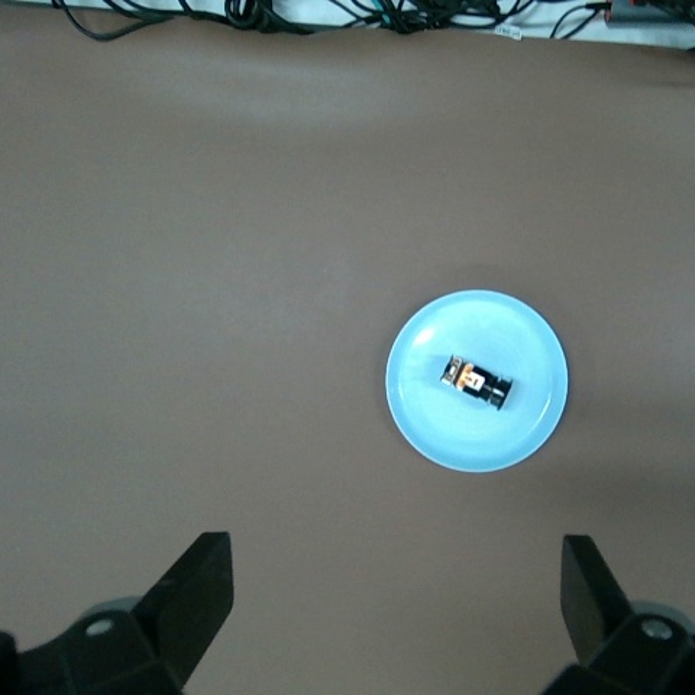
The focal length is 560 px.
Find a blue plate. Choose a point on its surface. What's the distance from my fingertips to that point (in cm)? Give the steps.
Where the fingertips would meet: pixel (396, 566), depth: about 16.4 cm
Blue plate: pixel (482, 326), depth: about 58.8 cm
Ahead = object depth - fingertip depth = 58.8 - 16.4 = 42.4 cm
Right of the fingertips: about 6.4 cm
Down from the fingertips: about -9.1 cm
Total distance = sqrt(ahead^2 + right^2 + down^2) = sqrt(42.4^2 + 6.4^2 + (-9.1)^2) = 43.8 cm
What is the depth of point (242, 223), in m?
0.61
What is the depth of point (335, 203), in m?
0.60
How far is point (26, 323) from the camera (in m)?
0.62
